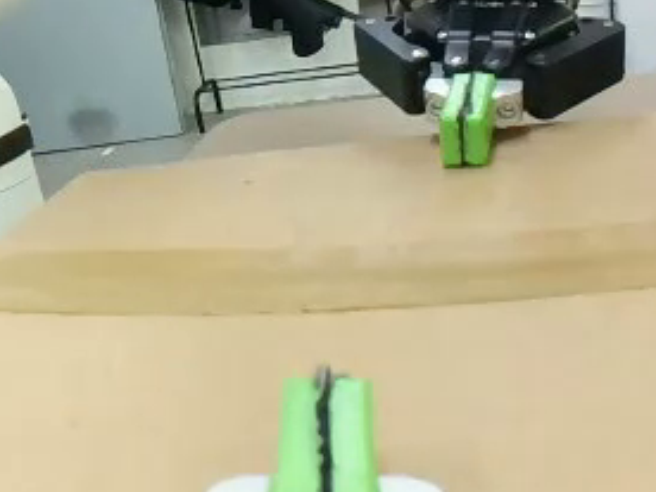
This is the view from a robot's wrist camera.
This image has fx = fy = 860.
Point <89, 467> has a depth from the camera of 164mm.
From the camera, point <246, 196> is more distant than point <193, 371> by 118mm.
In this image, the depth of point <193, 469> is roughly 159mm.
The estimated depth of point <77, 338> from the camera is 218mm.
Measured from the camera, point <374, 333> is 204mm away.
